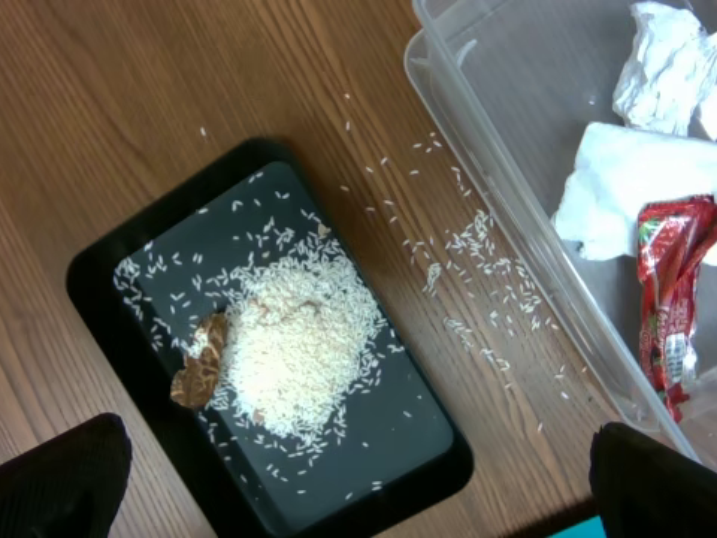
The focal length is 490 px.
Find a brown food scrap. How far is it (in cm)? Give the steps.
Position in the image: (197, 378)
Opposite edges: (183, 406), (225, 316)
Span in pixels = sqrt((225 - 183)**2 + (406 - 316)**2) = 99 px
True span ~ 7.0 cm
Depth = focal length * true span / span in pixels = 490 * 7.0 / 99 = 34.6 cm
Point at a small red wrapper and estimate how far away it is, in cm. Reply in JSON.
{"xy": [681, 226], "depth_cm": 29.5}
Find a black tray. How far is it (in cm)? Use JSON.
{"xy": [402, 449], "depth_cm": 36.0}
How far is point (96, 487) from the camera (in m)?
0.084
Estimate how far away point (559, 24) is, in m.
0.329
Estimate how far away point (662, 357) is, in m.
0.297
